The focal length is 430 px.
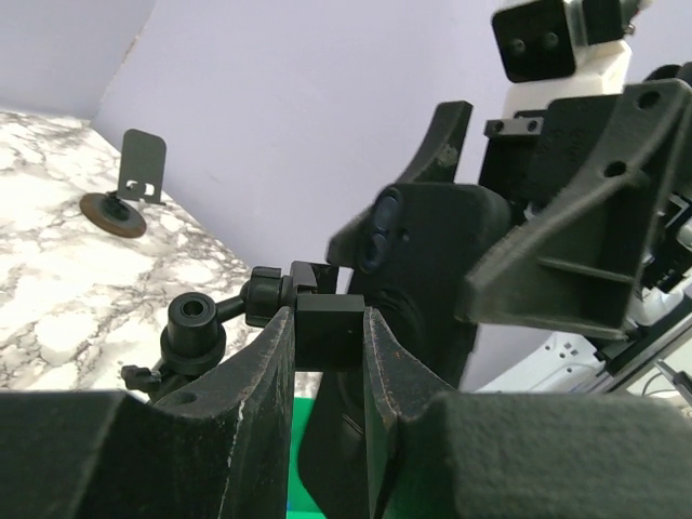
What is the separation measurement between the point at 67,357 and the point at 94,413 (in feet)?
1.477

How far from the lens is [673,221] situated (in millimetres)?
272

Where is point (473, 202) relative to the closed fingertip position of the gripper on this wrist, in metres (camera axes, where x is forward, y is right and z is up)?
(0.002, 0.051, 0.041)

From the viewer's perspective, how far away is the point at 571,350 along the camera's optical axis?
0.500 metres

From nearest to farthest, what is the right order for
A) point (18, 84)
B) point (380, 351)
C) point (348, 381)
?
point (380, 351), point (348, 381), point (18, 84)

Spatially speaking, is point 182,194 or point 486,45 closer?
point 486,45

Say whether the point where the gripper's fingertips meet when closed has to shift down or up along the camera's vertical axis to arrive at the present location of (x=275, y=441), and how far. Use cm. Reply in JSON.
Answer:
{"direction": "down", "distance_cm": 2.2}

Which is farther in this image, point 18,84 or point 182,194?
point 182,194

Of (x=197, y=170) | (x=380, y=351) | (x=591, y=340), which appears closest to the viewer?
(x=380, y=351)

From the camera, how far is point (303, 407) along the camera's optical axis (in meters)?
0.489

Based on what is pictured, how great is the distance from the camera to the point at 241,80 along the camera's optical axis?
753 millimetres

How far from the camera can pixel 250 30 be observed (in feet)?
2.393

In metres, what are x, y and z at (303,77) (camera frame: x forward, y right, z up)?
(0.732, -0.080, 0.325)

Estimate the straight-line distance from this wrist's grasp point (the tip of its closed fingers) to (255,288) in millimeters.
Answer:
46

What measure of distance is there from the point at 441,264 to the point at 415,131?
61.0 centimetres

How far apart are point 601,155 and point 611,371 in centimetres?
42.1

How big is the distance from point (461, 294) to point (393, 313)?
0.040 meters

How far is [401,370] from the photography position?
0.090 metres

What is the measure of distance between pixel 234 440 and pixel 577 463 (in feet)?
0.164

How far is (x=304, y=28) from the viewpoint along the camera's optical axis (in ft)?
2.337

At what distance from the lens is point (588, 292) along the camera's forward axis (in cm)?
17.2

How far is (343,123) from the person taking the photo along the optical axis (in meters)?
0.739

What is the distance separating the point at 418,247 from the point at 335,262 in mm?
48

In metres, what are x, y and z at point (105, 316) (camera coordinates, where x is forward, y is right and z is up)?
(0.471, -0.273, -0.058)

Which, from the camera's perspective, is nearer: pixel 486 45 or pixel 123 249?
pixel 123 249

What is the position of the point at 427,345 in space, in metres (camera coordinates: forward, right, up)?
(0.156, 0.029, -0.030)

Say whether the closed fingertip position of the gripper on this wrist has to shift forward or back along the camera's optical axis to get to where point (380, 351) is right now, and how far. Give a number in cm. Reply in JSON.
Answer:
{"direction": "back", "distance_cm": 4.8}
